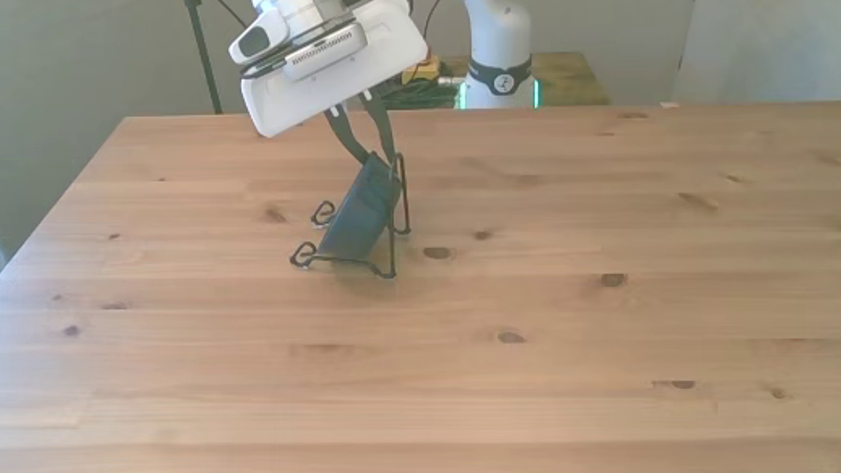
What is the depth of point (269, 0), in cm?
62.3
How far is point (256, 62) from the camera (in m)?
0.642
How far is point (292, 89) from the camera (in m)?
0.658
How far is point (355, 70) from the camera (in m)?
0.662
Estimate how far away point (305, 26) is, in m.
0.625
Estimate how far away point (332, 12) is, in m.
0.635
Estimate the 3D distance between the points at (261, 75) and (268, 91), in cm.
1.8
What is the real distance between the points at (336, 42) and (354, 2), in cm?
4.8
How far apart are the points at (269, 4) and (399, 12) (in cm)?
13.1
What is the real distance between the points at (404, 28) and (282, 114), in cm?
15.5
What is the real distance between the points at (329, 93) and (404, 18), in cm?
11.0
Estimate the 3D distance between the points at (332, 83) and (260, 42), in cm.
8.4
